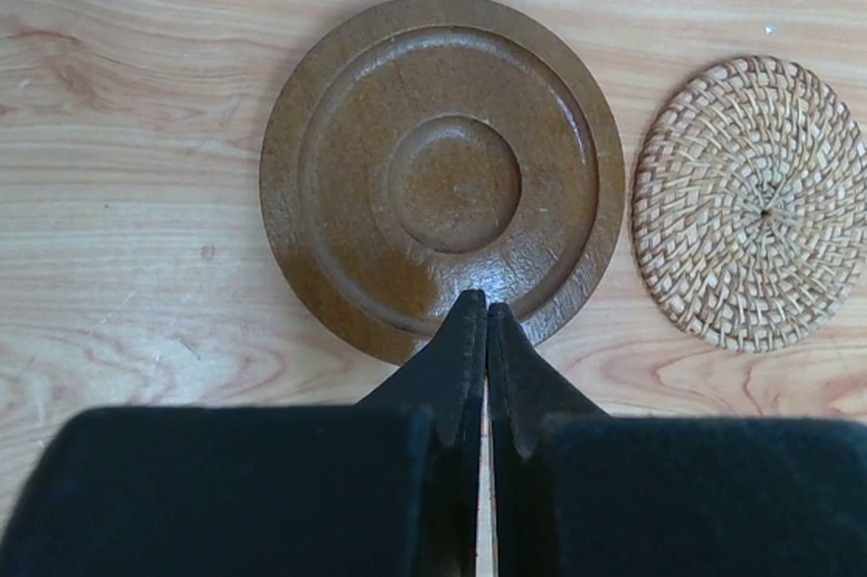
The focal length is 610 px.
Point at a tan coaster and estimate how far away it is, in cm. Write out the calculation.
Position in the image: (753, 221)
Edges: (753, 58), (753, 351)
Size in the image = 351 - 58 = 293 px
True size ≈ 10.5 cm
Depth = focal length × true size / size in the image = 610 × 10.5 / 293 = 21.9 cm
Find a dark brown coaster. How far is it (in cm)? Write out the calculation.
Position in the image: (442, 160)
Edges: (262, 201), (620, 148)
Size in the image = √((620 - 262)² + (201 - 148)²) = 362 px
True size ≈ 10.8 cm
Depth = focal length × true size / size in the image = 610 × 10.8 / 362 = 18.2 cm
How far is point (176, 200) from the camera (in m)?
0.16
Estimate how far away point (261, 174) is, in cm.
16.1
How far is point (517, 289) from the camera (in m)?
0.19
